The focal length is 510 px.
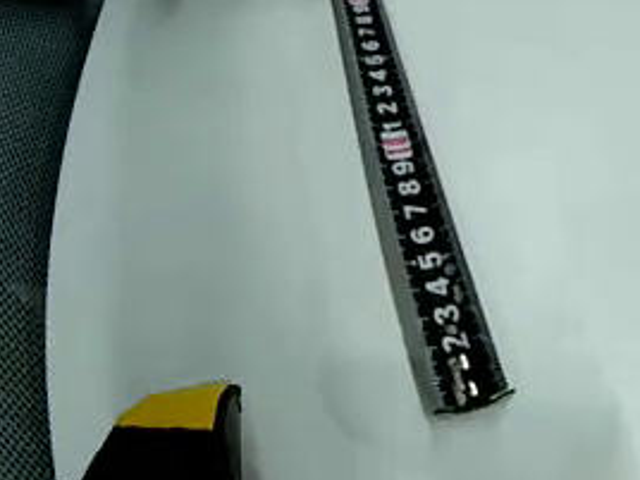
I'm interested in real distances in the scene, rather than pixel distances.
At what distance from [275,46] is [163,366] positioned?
0.159 m

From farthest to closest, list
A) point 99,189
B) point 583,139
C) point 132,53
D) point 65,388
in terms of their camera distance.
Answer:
point 132,53 > point 99,189 > point 65,388 > point 583,139

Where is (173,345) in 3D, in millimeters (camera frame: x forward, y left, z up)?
(195, 60, -43)

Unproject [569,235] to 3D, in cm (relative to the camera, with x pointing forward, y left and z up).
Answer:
(16.6, -8.8, 0.0)

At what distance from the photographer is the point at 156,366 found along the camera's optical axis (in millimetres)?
194

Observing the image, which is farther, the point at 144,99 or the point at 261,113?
the point at 144,99

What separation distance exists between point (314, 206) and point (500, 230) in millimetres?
72

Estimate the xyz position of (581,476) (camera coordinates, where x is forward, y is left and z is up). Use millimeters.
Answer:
(135, -76, -81)

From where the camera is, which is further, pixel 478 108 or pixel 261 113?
pixel 261 113

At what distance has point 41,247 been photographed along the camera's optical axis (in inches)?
10.15

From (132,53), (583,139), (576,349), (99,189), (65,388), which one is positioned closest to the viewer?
(576,349)

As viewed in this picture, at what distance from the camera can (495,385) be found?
14.5 cm

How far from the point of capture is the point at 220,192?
0.216 m

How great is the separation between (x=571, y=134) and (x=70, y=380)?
239 mm

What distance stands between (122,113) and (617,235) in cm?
24.5

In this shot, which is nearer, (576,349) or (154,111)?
(576,349)

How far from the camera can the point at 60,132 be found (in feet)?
0.966

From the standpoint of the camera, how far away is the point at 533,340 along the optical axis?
156mm

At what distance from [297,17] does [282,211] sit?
0.112 metres

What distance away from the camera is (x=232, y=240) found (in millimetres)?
206

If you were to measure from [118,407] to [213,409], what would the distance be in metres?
0.116

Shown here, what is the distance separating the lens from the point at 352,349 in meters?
0.174

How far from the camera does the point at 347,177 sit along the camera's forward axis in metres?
0.201
